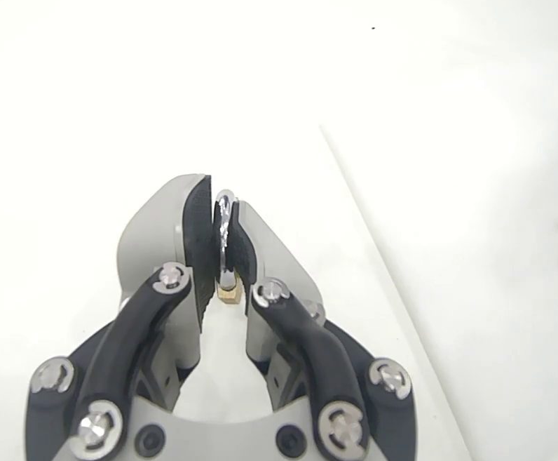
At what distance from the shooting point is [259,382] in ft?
0.55

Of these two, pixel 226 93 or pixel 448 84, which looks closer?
pixel 226 93

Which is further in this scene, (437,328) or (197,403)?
(437,328)

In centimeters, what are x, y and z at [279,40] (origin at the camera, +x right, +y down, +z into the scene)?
(0.1, -12.4, 21.3)

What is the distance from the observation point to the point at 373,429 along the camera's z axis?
72 millimetres

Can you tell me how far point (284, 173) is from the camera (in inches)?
7.55

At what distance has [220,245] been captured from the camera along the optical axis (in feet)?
0.38

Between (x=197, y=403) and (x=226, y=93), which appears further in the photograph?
(x=226, y=93)

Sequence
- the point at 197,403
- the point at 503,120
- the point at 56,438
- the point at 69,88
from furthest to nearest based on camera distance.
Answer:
the point at 503,120
the point at 69,88
the point at 197,403
the point at 56,438

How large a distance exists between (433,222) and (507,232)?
4.3 centimetres

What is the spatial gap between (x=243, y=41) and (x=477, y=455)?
26.2 centimetres

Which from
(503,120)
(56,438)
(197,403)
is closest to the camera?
(56,438)

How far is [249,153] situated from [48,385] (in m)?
0.15

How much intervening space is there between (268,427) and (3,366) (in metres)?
0.16

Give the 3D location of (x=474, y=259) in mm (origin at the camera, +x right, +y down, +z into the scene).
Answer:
(105, 15, 197)

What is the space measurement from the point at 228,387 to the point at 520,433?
0.15 metres

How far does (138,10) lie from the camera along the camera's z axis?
203mm

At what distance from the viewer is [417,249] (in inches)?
7.61

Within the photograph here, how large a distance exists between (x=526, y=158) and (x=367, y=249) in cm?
11.9

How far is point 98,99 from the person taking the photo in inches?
7.29

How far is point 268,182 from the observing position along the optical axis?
0.19 meters

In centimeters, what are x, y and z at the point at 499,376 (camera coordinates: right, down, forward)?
(11.1, 7.4, 18.5)

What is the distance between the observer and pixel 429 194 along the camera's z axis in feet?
0.66
